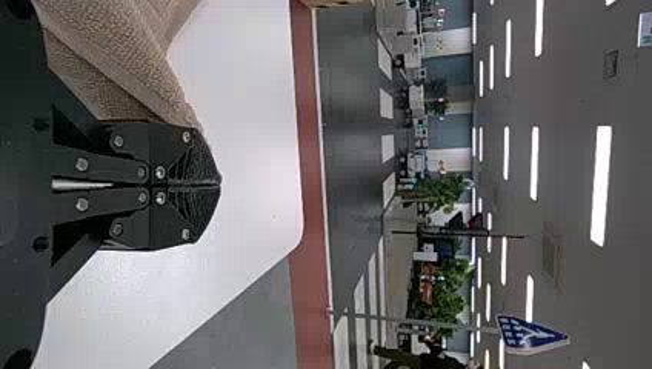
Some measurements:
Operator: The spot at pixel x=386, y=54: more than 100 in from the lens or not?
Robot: yes
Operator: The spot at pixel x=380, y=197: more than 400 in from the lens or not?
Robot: no
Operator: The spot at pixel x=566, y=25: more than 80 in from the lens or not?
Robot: yes
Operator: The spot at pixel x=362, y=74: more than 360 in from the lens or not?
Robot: no
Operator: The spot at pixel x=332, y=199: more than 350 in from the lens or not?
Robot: no
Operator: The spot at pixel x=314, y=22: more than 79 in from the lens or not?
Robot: yes
